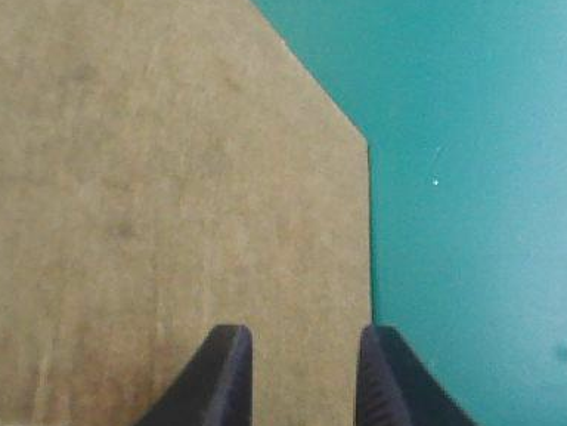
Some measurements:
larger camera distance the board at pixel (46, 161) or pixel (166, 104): pixel (166, 104)
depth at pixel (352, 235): 21 cm
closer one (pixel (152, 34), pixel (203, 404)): pixel (203, 404)
